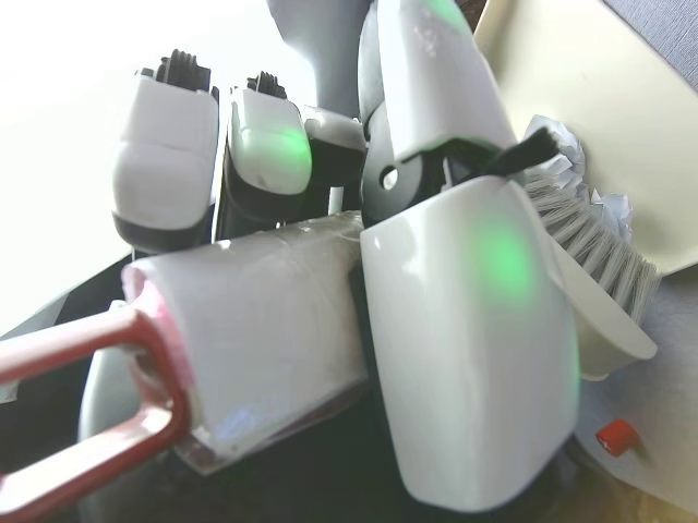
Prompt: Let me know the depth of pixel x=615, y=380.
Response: About 33.5 centimetres

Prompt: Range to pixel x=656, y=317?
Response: About 23.5 centimetres

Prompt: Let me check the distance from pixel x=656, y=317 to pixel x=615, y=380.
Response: About 13.5 centimetres

